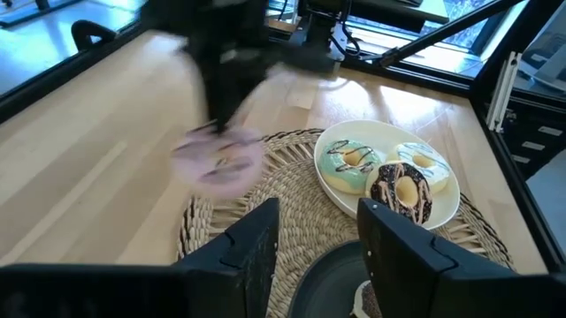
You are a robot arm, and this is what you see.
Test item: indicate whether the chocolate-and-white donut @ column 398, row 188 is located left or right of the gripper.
right
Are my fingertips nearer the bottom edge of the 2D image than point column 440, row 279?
no
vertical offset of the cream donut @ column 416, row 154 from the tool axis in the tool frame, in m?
down 0.067 metres
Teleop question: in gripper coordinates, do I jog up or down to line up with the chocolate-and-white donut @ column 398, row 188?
down
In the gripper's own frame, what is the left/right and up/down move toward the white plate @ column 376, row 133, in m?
right 0.127 metres, then down 0.054 metres
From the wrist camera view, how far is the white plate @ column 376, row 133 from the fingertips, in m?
~0.359 metres
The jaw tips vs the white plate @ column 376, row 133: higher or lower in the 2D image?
lower
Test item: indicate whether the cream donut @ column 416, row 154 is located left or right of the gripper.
right
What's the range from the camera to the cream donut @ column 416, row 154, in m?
~0.387 metres
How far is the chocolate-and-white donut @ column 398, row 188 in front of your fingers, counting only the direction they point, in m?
~0.199 metres
